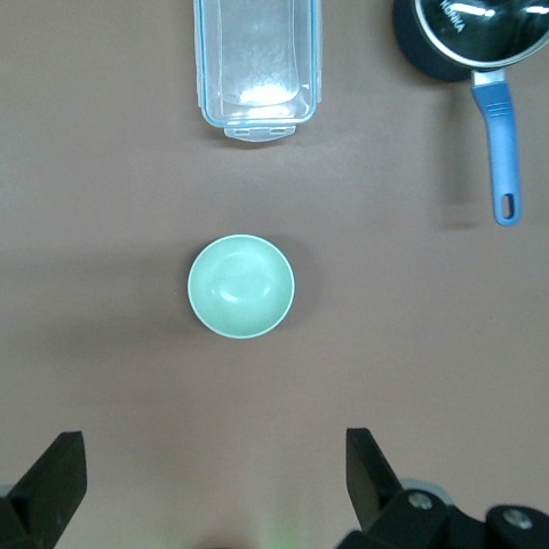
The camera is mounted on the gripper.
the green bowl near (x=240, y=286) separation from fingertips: 439 millimeters.
